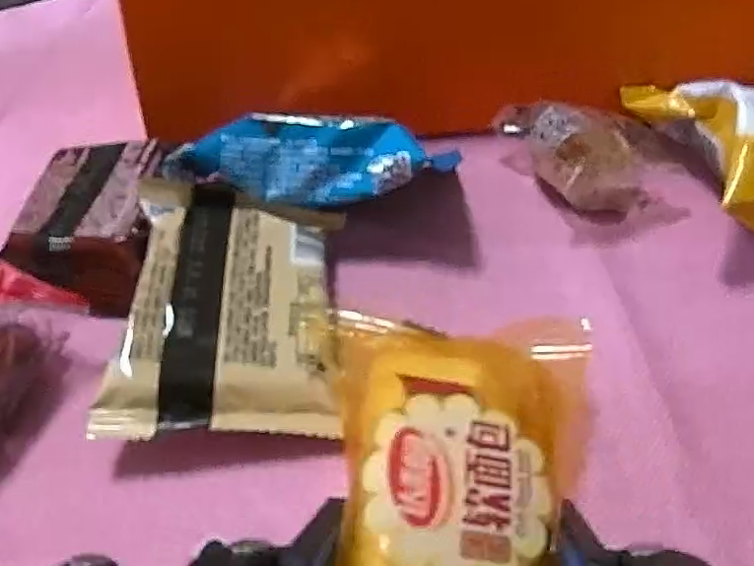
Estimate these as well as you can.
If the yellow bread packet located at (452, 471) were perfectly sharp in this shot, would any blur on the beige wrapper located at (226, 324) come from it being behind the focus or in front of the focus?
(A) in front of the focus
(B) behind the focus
(B) behind the focus
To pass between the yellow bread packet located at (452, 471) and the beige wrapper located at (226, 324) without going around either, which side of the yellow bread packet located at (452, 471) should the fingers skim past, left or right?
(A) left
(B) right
(A) left
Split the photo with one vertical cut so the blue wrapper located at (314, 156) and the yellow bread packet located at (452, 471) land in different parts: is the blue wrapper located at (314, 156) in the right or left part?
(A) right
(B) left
(B) left
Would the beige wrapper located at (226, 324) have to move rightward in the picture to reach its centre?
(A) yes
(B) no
(A) yes
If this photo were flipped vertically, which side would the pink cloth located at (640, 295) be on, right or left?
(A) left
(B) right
(B) right
